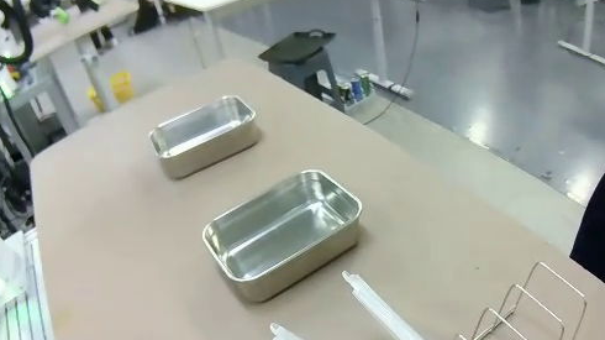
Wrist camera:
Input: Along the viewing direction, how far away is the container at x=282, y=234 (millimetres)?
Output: 610 mm
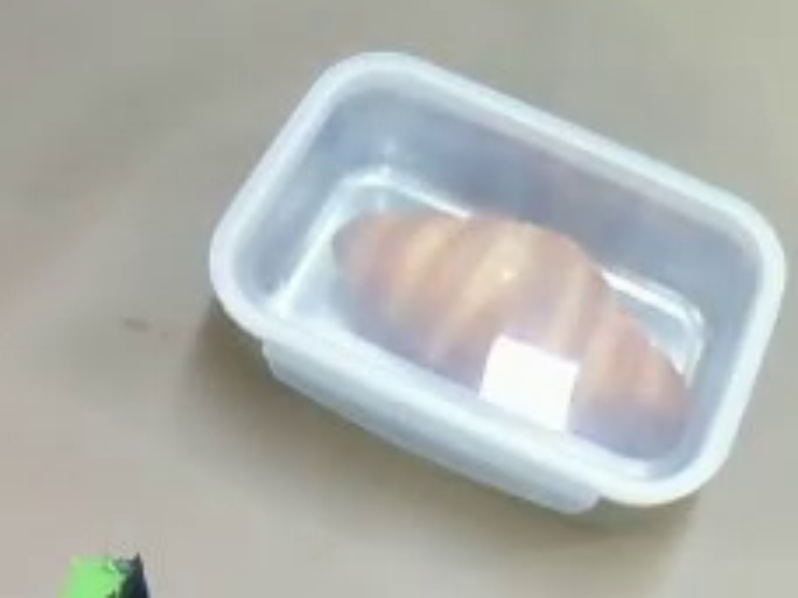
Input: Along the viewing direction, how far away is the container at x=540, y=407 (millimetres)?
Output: 450 mm
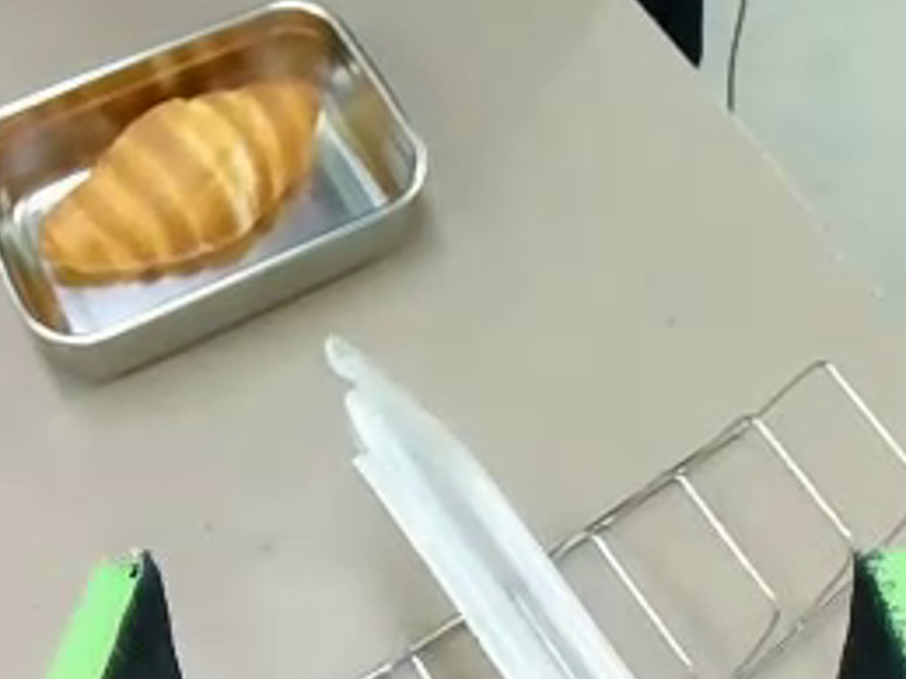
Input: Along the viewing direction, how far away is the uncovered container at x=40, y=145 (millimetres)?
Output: 563 mm
